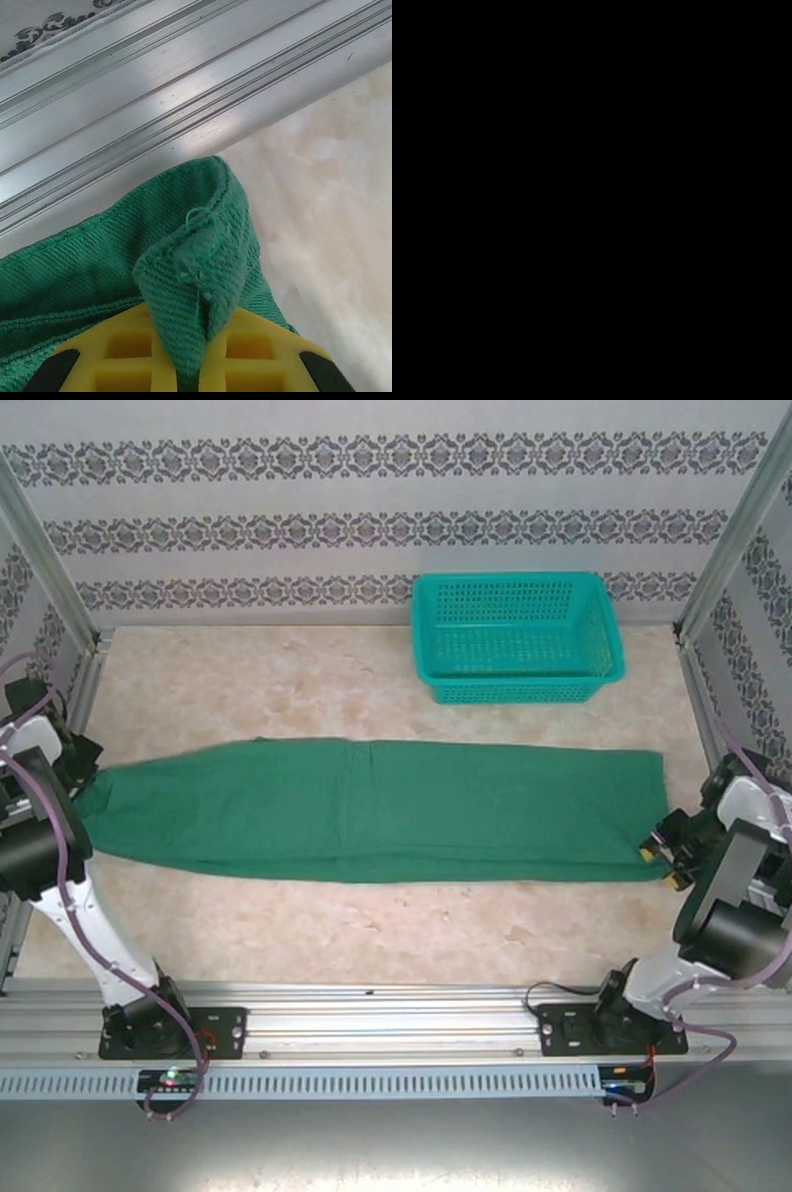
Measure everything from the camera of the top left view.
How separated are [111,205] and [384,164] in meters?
0.104

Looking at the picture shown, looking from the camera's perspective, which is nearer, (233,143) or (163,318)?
(163,318)

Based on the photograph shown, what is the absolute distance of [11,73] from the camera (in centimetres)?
10.5

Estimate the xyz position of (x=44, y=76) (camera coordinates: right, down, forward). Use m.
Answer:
(-0.050, -0.040, 0.105)

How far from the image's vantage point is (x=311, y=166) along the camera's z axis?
0.391 ft

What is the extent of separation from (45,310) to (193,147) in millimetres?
73

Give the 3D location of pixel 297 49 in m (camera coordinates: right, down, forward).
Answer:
(0.037, -0.053, 0.118)

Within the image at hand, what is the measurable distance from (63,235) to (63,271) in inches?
0.45

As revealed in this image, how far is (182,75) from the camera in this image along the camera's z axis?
0.111 meters

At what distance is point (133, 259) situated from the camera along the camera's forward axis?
4.16 inches

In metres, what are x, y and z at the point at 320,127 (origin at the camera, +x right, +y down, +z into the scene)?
(0.045, -0.025, 0.118)

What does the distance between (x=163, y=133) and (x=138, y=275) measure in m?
0.058

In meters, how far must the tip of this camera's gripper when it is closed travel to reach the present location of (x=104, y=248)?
0.035

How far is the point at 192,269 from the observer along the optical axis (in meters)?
0.067

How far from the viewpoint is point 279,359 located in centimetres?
6.1

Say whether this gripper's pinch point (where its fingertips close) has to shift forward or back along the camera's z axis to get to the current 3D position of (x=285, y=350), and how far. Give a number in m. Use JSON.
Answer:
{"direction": "back", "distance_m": 0.030}

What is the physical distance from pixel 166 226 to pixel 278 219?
43mm

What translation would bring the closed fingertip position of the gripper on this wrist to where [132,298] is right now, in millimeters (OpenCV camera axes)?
(-19, -1, 12)

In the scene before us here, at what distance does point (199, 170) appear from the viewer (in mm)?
104

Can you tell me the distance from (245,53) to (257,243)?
0.223 feet

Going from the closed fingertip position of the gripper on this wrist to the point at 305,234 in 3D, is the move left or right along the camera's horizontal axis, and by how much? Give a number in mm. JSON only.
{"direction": "right", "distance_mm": 43}

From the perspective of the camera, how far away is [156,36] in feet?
0.360

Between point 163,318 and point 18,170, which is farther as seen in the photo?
point 18,170

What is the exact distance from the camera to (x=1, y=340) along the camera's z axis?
9.6 cm
